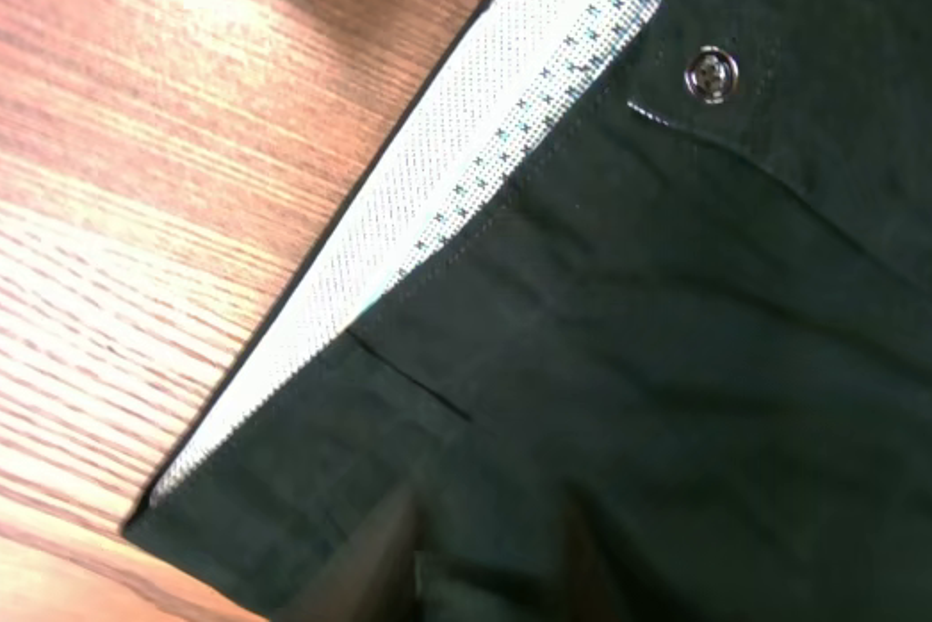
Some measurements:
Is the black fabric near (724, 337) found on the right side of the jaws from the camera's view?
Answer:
yes
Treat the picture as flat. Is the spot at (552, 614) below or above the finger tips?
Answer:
below
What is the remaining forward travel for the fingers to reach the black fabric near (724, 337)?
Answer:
9.7 cm
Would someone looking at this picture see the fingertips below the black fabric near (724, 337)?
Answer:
yes
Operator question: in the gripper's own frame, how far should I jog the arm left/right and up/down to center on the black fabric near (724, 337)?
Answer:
7.6 cm right, 2.3 cm down
